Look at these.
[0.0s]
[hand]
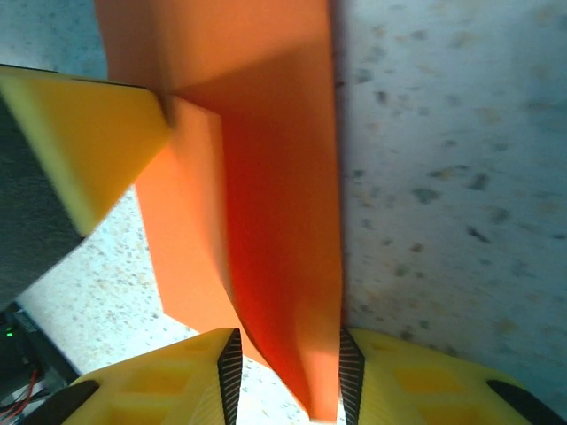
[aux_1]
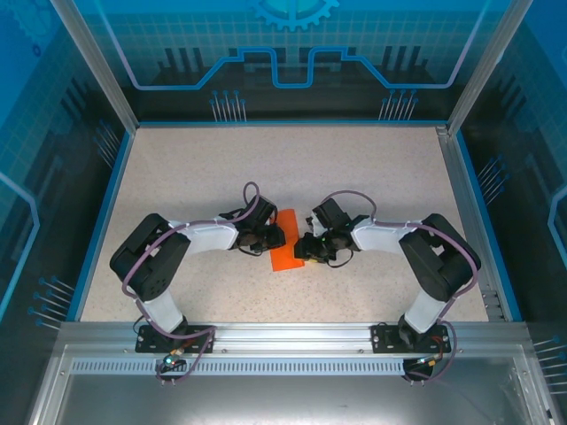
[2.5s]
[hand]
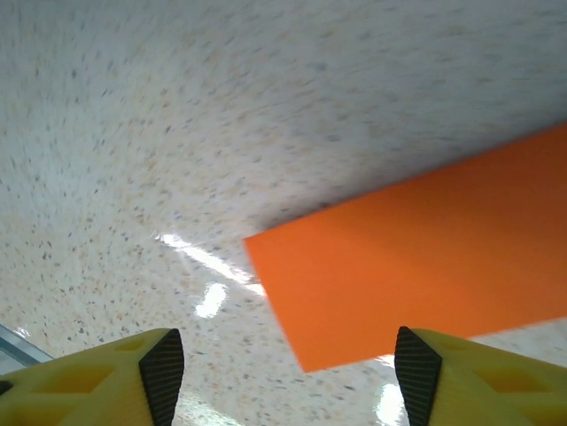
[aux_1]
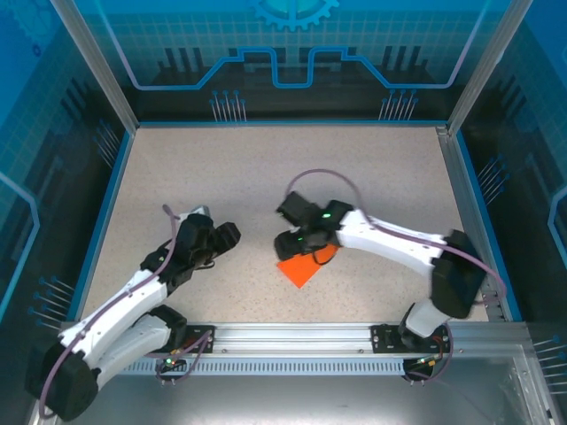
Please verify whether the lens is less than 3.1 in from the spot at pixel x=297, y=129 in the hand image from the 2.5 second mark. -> no
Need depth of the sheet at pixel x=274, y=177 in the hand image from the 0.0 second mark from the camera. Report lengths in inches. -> approximately 3.5 in
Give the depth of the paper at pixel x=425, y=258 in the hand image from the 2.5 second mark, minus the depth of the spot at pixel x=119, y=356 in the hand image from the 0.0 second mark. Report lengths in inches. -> -1.5 in
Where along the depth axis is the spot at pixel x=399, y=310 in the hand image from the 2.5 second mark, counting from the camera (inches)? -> approximately 7.3 in
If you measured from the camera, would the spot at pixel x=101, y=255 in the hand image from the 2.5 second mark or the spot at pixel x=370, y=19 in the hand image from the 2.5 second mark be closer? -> the spot at pixel x=370, y=19 in the hand image from the 2.5 second mark
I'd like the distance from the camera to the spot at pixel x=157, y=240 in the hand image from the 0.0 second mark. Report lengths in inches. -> approximately 5.5 in
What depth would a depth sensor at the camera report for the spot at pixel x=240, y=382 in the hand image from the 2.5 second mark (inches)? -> approximately 8.7 in
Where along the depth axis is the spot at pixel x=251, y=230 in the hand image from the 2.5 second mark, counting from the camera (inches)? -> approximately 8.1 in
